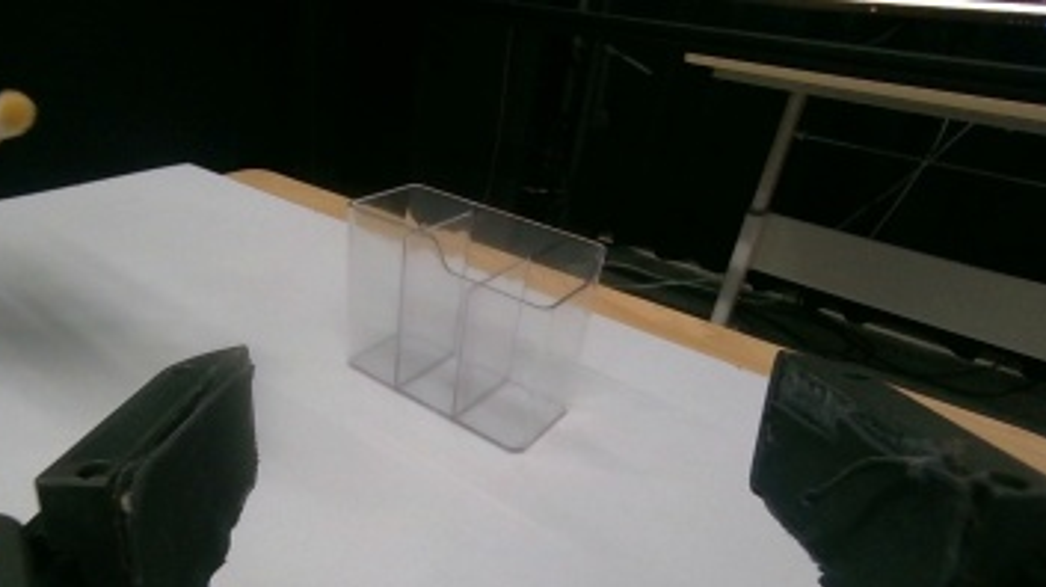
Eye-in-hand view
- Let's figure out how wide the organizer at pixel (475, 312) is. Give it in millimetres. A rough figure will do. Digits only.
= 133
